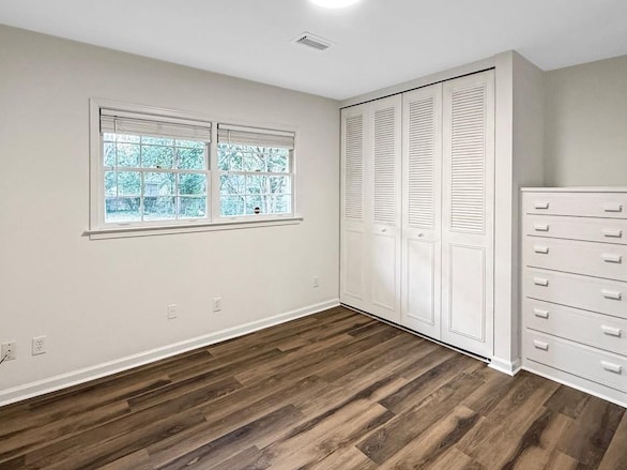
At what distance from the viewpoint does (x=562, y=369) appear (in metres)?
2.71

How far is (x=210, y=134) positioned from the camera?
3318 millimetres

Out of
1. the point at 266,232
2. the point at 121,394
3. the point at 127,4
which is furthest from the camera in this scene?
the point at 266,232

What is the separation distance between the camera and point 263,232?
148 inches

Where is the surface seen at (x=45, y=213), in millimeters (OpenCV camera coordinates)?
(-1874, -148, 2512)

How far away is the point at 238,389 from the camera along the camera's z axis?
260 centimetres

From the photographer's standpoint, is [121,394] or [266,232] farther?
[266,232]

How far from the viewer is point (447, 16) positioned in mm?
2268

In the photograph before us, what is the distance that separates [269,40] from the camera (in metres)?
2.60

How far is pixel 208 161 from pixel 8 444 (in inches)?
95.7

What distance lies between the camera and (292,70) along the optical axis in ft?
10.6

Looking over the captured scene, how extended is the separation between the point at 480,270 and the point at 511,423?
122cm

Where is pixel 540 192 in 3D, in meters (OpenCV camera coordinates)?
(1.73, -0.32, 2.78)

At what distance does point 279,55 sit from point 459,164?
176 cm

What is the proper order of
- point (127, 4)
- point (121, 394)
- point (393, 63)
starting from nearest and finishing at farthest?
point (127, 4)
point (121, 394)
point (393, 63)

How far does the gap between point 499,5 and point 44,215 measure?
321cm

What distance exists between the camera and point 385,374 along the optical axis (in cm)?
283

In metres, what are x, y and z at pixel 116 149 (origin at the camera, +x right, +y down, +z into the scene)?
(-1.57, -0.68, 2.87)

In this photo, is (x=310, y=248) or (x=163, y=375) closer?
(x=163, y=375)

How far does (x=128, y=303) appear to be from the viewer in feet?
9.52

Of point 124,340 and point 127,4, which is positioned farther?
point 124,340

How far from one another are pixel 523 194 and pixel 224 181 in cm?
261

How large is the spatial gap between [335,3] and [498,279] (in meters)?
2.32
